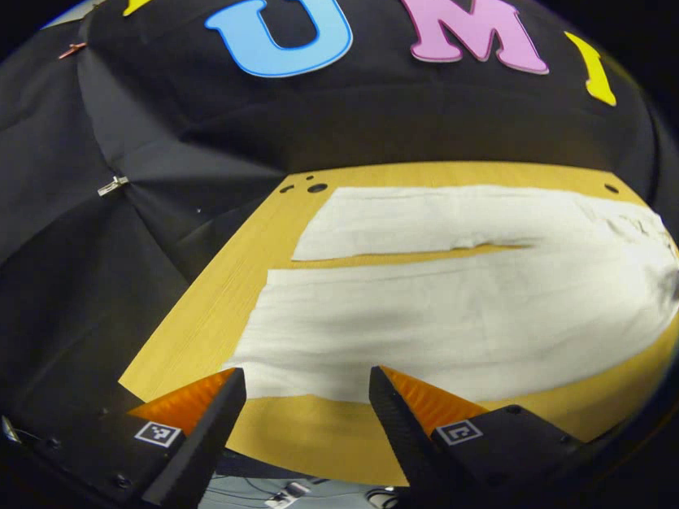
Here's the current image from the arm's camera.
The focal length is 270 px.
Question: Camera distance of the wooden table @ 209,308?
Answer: It's 38.2 centimetres away.

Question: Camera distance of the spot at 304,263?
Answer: It's 44.0 centimetres away.

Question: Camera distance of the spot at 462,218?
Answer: It's 44.0 centimetres away.

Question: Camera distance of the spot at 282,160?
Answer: It's 72.6 centimetres away.

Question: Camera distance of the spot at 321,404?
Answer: It's 22.5 centimetres away.

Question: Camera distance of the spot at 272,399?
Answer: It's 23.5 centimetres away.

